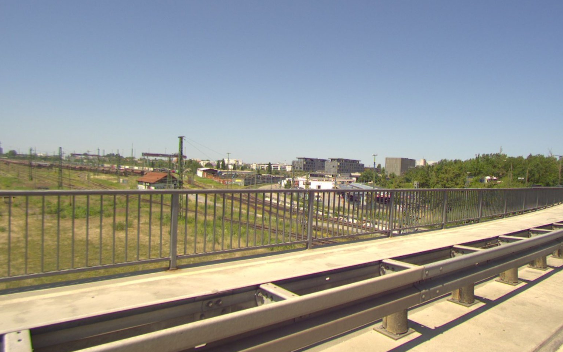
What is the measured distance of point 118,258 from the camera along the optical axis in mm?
37643

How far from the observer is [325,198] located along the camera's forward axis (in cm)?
635

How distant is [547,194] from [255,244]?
110 feet

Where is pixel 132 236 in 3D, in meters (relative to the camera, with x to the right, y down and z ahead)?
(-19.33, 7.59, 48.86)

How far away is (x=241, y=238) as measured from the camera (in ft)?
160

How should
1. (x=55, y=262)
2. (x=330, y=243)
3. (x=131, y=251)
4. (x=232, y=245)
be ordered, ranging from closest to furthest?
1. (x=55, y=262)
2. (x=131, y=251)
3. (x=232, y=245)
4. (x=330, y=243)

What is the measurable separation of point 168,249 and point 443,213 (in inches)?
1495

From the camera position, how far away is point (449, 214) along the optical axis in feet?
30.3

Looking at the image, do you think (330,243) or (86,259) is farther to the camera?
(330,243)

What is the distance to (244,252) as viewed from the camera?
41.2 m

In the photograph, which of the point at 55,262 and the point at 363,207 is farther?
the point at 55,262

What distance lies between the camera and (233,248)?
143 ft

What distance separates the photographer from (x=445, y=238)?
7658 mm

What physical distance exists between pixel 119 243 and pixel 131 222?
11149 millimetres

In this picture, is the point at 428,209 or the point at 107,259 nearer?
the point at 428,209

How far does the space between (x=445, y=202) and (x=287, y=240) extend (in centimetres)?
3673

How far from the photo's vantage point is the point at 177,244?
45.4 m

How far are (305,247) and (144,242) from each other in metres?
19.9

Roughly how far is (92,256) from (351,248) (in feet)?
95.8

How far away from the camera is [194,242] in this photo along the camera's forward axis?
47082mm

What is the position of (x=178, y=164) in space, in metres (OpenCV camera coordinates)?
(-17.13, -1.92, 62.36)

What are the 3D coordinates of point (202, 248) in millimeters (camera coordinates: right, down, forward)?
(-9230, 8137, 43531)

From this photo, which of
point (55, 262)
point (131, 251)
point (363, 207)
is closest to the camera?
point (363, 207)
